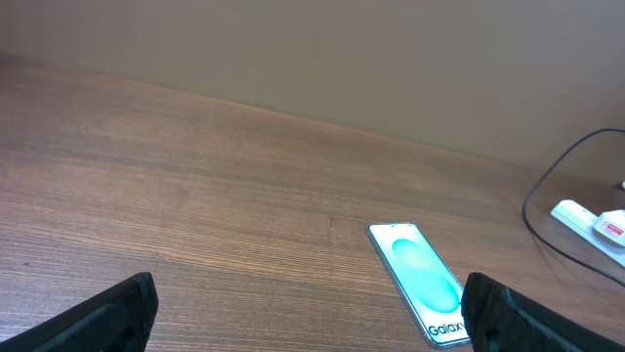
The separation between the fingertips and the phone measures 0.26 m.
